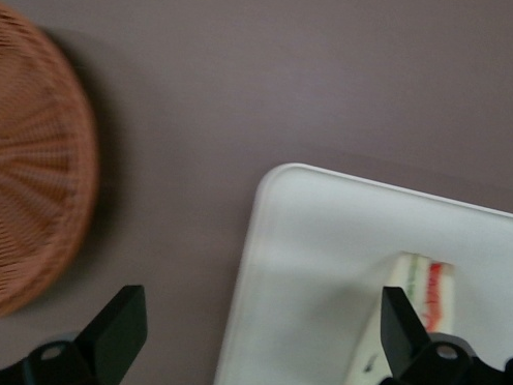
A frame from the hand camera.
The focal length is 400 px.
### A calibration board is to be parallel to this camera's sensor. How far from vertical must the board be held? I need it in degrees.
78

